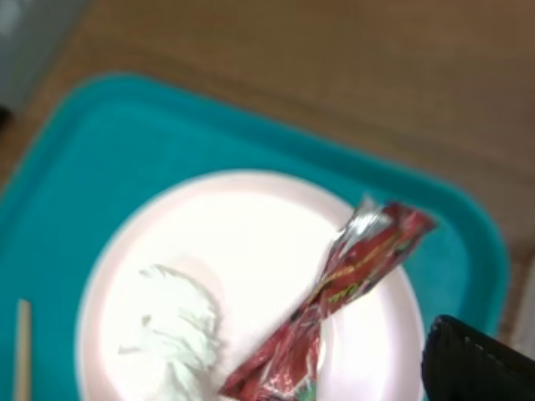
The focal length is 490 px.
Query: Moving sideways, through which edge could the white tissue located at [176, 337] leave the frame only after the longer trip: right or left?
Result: right
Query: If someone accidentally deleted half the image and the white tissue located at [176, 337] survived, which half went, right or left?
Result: right
